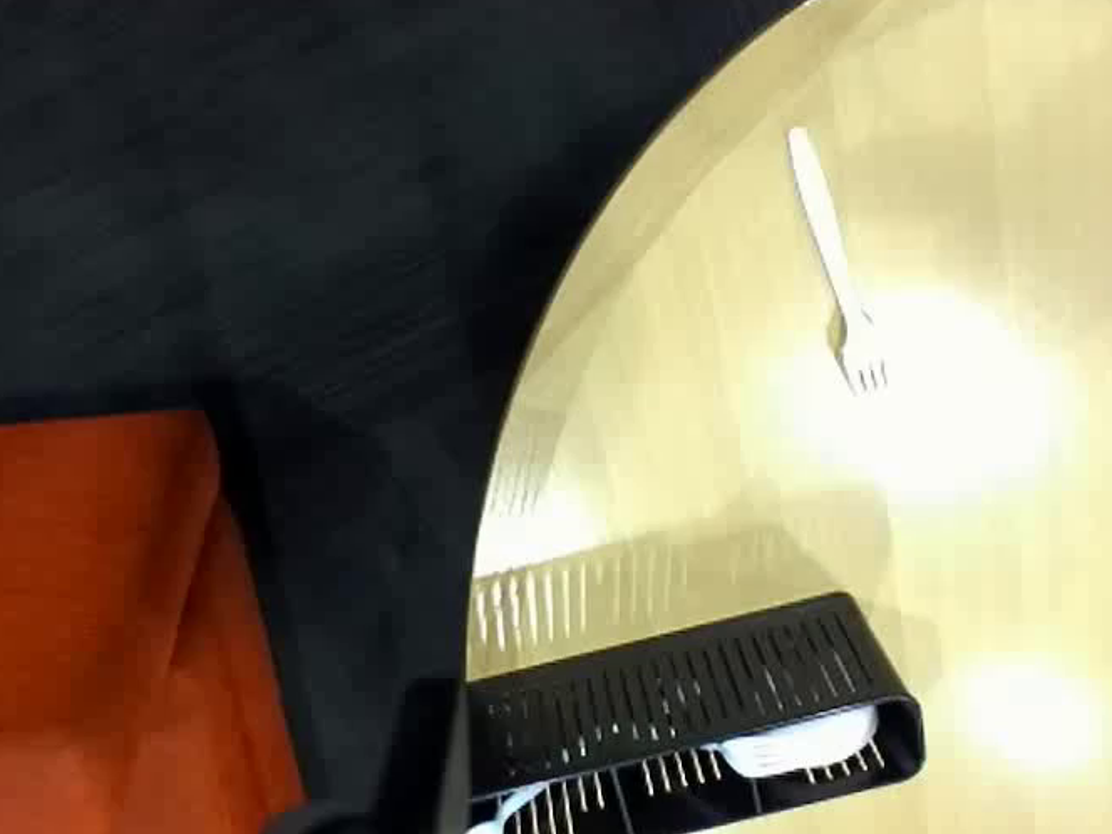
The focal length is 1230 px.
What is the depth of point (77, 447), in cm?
105.1
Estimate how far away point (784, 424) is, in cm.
67.3
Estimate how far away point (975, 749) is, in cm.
81.5
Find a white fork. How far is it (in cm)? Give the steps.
Pixel: (861, 339)
Edges: (806, 131), (872, 391)
Apparent span = √((872 − 806)² + (391 − 131)²) = 268 px
Physical span ≈ 13.8 cm
Distance = focal length × physical span / apparent span = 1230 × 13.8 / 268 = 63.3 cm
